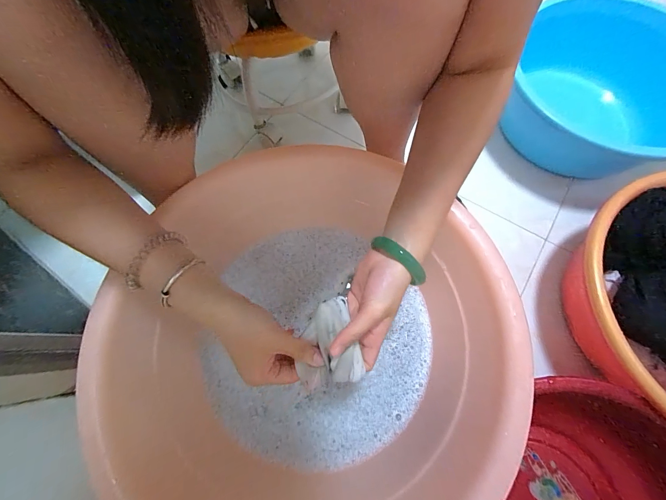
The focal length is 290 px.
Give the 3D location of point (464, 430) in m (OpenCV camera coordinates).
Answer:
(0.142, 0.194, 0.309)

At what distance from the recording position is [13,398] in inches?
12.13

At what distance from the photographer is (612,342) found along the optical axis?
0.347 m

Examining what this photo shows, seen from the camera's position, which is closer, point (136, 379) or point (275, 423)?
point (136, 379)

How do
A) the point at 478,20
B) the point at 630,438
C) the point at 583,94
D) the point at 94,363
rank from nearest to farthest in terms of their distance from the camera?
1. the point at 478,20
2. the point at 94,363
3. the point at 630,438
4. the point at 583,94

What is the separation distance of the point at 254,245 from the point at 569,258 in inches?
21.16

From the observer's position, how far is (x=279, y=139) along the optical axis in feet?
1.932

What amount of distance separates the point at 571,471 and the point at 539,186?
476mm

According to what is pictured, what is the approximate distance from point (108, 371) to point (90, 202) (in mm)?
175

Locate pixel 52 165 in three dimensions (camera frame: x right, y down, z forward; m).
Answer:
(-0.227, -0.068, 0.232)

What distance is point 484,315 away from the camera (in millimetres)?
326

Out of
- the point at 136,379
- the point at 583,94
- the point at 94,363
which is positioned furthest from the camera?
the point at 583,94

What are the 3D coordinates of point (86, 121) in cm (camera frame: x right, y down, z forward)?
(-21.3, -11.1, 24.9)

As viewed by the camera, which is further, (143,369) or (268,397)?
(268,397)

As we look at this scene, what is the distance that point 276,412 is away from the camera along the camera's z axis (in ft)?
1.334

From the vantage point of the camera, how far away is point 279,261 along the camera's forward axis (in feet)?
1.566

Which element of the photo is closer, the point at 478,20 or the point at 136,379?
the point at 478,20

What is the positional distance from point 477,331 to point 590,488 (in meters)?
0.301

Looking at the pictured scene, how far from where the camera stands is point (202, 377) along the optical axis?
0.412 meters

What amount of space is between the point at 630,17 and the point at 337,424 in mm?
977

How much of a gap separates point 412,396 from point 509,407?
15.6cm

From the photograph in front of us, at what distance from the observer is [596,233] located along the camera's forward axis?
15.39 inches

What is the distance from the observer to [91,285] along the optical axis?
0.538m
